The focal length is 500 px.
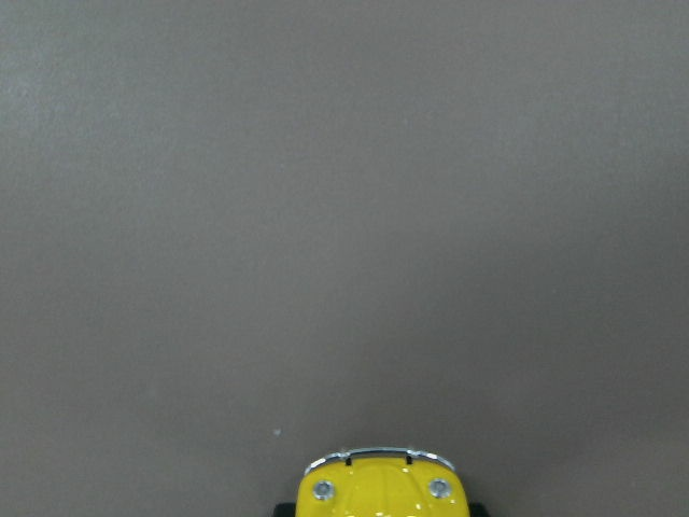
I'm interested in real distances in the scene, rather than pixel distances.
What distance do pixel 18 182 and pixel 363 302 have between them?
129 millimetres

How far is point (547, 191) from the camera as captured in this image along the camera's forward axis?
0.180m

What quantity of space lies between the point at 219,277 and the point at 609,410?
0.140 metres

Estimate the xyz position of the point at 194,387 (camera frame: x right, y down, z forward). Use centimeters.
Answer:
(-5.0, 4.2, 16.6)

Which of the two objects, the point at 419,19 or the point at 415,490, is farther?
the point at 419,19

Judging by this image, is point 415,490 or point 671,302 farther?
point 671,302

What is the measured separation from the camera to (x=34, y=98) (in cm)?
18.1

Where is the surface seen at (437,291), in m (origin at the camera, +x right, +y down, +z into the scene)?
(0.032, 0.011, 0.173)

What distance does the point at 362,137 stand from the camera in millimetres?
182

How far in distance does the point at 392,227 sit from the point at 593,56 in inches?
4.04

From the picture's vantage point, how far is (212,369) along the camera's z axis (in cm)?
16.7

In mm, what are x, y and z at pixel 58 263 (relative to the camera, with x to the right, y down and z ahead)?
(-98, 1, 171)

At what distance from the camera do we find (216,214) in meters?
0.176

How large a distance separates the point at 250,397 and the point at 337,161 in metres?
0.088

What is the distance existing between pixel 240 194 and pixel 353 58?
66 mm

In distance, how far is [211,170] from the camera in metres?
0.178

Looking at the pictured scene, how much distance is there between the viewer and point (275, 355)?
0.552 ft

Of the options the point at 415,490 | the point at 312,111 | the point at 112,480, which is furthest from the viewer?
the point at 312,111

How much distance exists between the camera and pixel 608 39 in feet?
0.624

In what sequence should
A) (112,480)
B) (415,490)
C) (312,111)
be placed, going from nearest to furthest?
1. (415,490)
2. (112,480)
3. (312,111)

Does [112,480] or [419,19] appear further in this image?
[419,19]

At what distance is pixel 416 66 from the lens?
18.7 cm

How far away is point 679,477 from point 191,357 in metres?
0.168
